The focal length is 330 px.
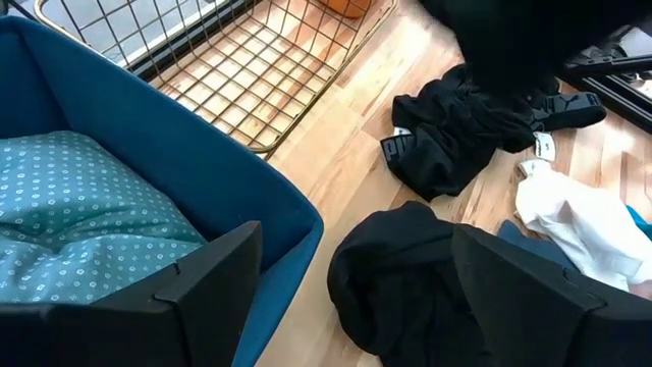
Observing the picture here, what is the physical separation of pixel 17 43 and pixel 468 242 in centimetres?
32.6

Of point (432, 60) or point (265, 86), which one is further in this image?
point (432, 60)

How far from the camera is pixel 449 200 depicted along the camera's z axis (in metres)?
0.43

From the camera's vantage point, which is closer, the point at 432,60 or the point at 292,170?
the point at 292,170

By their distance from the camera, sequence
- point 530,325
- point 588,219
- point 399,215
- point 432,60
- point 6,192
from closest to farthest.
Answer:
1. point 530,325
2. point 6,192
3. point 399,215
4. point 588,219
5. point 432,60

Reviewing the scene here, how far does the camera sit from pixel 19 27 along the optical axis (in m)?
0.23

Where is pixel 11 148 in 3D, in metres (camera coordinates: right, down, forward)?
(-0.237, -0.028, 0.245)

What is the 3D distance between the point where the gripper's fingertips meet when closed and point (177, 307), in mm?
63

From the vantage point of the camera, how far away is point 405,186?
16.64 inches

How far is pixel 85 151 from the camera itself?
269 millimetres

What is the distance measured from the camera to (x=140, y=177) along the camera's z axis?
0.28 m

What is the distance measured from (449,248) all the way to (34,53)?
14.69 inches

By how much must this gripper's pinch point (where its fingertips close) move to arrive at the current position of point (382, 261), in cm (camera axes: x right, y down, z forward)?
(3.6, 4.5, 17.3)

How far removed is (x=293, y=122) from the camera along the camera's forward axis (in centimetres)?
41.4

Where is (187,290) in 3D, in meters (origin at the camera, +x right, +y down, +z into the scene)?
(-0.027, 0.020, 0.063)

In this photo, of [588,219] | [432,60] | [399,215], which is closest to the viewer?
[399,215]

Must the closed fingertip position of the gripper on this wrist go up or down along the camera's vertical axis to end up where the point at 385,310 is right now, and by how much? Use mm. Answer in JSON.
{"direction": "down", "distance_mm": 89}

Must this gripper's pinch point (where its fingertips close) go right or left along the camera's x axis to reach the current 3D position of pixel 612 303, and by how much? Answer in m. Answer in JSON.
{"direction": "right", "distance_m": 0.042}

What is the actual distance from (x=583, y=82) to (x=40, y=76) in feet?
2.72

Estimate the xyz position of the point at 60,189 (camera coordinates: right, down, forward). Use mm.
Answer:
(-192, 2, 233)

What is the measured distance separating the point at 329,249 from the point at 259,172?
6.06 inches

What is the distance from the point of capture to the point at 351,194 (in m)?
0.40

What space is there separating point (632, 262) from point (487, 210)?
0.16 m

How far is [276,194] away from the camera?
237mm

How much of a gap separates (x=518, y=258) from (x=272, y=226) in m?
0.20

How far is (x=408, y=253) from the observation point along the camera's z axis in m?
0.28

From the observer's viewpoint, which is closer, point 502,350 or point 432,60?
point 502,350
